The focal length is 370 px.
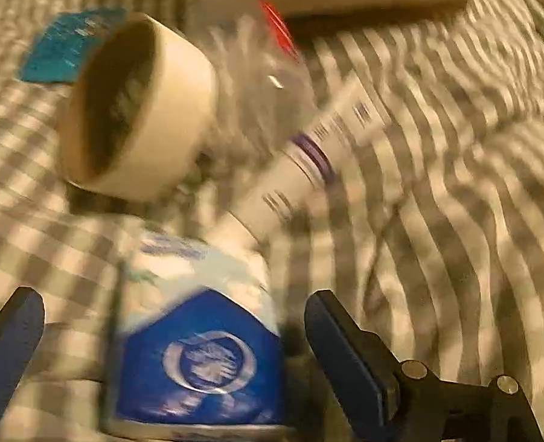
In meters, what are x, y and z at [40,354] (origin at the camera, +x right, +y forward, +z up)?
(-0.065, 0.089, -0.041)

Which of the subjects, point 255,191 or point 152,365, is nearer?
point 152,365

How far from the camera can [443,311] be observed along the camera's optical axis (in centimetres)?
11.7

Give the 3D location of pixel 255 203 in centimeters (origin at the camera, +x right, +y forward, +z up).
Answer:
(-0.7, 15.8, 0.8)

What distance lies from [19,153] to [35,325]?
0.322 ft

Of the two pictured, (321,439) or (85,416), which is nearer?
(85,416)

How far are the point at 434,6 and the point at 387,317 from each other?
0.757ft

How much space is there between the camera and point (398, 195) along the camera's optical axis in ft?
0.531

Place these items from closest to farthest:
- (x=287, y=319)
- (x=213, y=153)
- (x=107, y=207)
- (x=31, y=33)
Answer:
(x=287, y=319) → (x=107, y=207) → (x=213, y=153) → (x=31, y=33)

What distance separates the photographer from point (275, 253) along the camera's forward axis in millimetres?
154

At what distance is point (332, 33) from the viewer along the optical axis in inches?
8.75

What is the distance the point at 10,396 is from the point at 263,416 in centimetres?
6.8

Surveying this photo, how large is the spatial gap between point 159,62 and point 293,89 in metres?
0.068

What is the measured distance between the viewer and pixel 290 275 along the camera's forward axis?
0.477 ft

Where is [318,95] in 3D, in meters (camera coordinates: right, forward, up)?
(0.029, 0.202, 0.069)

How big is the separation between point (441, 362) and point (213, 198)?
0.121 meters

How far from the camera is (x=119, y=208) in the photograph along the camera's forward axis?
157mm

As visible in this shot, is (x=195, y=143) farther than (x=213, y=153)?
No

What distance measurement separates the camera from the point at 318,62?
0.696 ft

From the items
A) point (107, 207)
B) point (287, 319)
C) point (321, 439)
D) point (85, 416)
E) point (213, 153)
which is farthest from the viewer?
point (213, 153)

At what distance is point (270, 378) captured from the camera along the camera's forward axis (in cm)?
10.5

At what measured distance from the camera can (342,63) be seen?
209 mm

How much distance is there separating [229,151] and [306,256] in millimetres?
68
